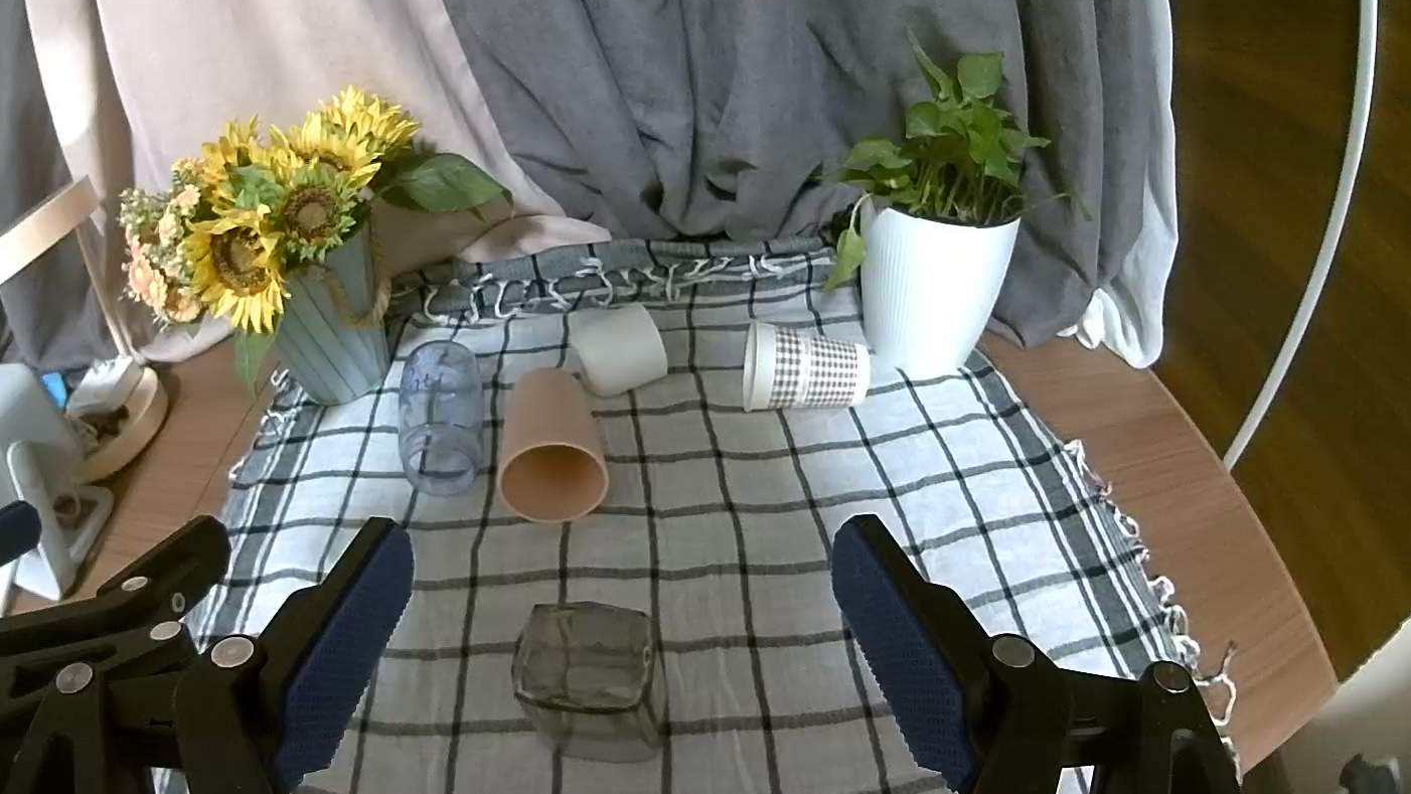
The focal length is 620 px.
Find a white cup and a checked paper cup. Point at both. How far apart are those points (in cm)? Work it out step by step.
White cup: at (620, 350), depth ~ 49.3 cm
Checked paper cup: at (804, 364), depth ~ 44.9 cm
Difference in the image plane ~ 13.8 cm
Depth difference = 49.3 - 44.9 = 4.4 cm
Distance = sqrt(difference in the image plane**2 + depth difference**2) = sqrt(13.8**2 + 4.4**2) = 14.5 cm
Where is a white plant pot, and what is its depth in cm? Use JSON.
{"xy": [933, 278], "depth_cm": 43.3}
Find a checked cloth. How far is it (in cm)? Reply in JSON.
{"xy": [814, 490], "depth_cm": 41.9}
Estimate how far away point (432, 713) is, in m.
0.310
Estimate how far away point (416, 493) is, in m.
0.454
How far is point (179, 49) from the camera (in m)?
0.442
